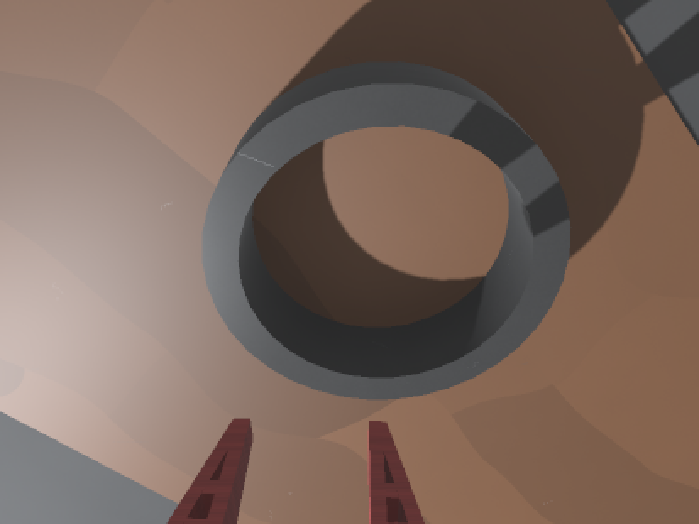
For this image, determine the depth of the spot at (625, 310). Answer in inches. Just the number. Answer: 6.8
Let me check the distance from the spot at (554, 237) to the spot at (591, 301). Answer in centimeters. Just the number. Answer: 5.3
